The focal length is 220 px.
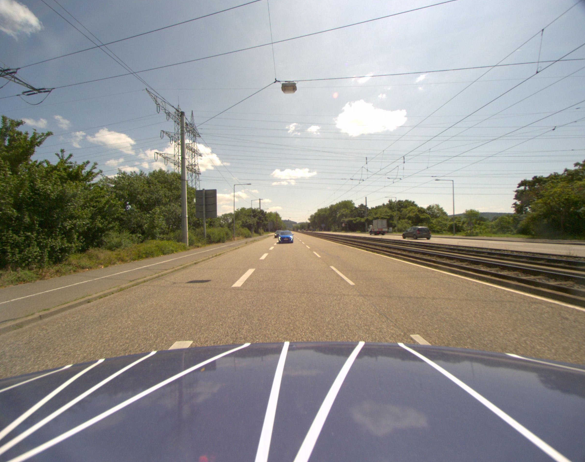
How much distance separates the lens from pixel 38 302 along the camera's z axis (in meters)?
5.20

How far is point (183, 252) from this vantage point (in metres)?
16.3

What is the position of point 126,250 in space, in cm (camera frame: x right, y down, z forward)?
(-921, 111, 1208)

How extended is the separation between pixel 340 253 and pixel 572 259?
377 inches

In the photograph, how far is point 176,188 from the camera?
28.4 meters

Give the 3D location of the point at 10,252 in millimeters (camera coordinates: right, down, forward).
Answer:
(-8497, 640, 6447)

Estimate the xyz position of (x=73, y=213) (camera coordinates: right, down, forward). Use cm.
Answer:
(-808, -65, 798)

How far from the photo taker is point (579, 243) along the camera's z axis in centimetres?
1704

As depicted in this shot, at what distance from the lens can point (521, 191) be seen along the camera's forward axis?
91.9ft

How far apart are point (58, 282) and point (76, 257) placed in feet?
12.0

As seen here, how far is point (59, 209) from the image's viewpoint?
7.57 meters

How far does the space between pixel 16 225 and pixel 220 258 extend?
850 centimetres

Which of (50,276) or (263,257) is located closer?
(50,276)

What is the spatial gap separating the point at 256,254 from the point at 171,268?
20.8 feet

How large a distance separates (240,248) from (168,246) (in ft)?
23.4

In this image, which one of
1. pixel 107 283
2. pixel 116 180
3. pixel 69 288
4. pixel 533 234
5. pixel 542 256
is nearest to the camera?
pixel 69 288

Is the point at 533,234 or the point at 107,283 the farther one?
the point at 533,234

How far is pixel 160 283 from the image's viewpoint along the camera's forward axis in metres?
7.48

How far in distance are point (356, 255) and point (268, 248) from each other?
9606 mm

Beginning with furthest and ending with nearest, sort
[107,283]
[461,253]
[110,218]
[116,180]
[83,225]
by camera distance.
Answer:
1. [116,180]
2. [110,218]
3. [461,253]
4. [83,225]
5. [107,283]

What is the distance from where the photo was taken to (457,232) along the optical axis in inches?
1523

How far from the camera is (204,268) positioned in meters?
10.4

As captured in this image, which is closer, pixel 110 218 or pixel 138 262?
pixel 138 262
